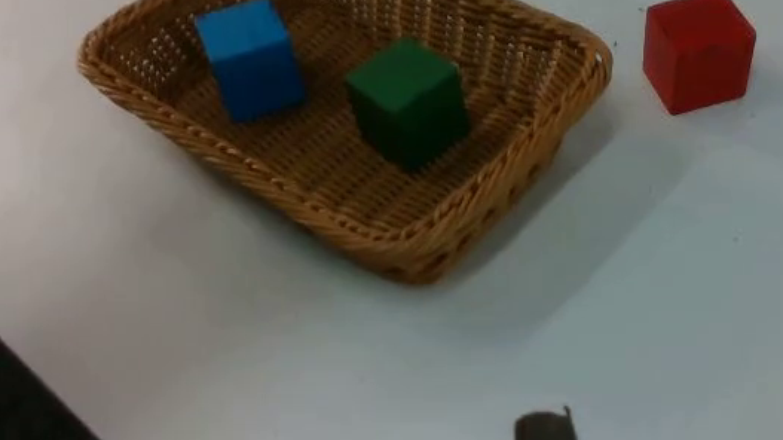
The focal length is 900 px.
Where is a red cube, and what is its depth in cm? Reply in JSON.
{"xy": [697, 49], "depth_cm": 52.3}
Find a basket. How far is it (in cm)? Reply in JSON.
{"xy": [428, 256], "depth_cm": 46.1}
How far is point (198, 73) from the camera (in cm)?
61.0
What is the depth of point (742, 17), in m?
0.536
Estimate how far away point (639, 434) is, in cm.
42.1
